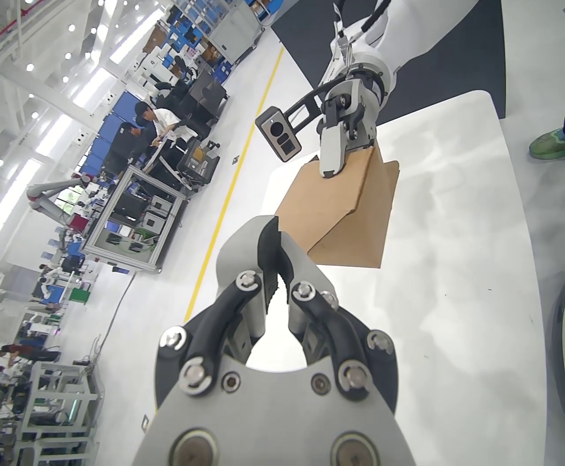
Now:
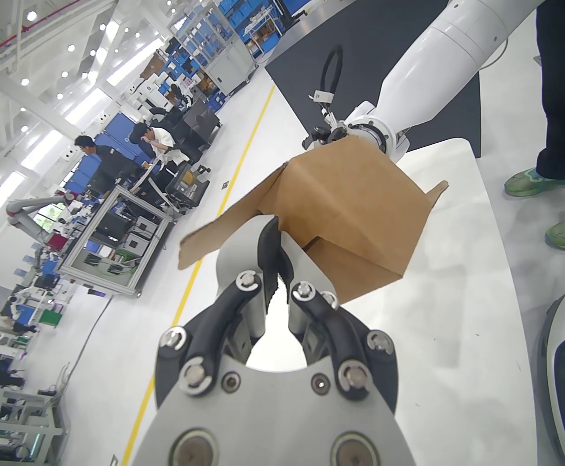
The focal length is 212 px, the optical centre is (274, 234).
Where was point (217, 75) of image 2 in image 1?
[221, 42]
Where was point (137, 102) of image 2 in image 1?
[141, 78]
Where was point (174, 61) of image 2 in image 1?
[176, 31]
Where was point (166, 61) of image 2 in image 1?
[168, 32]
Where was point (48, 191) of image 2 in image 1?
[65, 175]
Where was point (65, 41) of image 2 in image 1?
[65, 21]
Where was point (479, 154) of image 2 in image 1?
[503, 113]
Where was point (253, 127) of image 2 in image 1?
[261, 97]
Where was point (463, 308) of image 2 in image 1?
[476, 264]
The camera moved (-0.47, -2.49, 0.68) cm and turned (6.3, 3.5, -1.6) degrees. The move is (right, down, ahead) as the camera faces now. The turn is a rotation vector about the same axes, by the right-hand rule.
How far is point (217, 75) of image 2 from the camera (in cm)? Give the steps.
In image 1: (221, 42)
Lens distortion: too large to triangulate
Estimated depth: about 493.8 cm
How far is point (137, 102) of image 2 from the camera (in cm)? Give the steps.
In image 1: (141, 78)
Lens distortion: too large to triangulate
Estimated depth: about 359.4 cm
